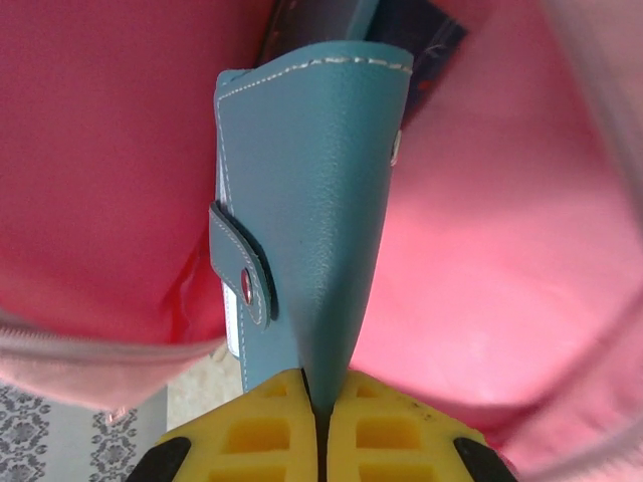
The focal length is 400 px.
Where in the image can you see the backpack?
(101, 151)

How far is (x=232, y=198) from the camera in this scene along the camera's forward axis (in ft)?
0.364

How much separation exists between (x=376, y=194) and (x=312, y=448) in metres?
0.043

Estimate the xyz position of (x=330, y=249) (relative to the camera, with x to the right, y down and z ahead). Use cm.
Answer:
(0.1, 0.1, 7.1)

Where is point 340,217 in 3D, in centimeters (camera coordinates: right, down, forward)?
(0.3, -0.5, 7.0)

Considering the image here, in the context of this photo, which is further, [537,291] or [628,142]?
[537,291]

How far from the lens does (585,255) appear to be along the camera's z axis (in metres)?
0.164

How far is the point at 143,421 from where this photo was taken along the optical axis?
702mm

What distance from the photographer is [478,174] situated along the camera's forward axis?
0.641 ft

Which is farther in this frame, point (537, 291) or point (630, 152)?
point (537, 291)

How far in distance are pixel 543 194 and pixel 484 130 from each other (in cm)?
4.3

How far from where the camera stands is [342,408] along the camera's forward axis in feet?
0.238

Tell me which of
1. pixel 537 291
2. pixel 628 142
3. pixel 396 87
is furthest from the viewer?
pixel 537 291

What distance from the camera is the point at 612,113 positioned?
14.2 centimetres

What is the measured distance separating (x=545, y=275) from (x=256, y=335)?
0.136 m

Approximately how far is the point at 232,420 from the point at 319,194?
0.043 m

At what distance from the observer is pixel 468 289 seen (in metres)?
0.208

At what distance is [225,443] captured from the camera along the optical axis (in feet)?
0.210
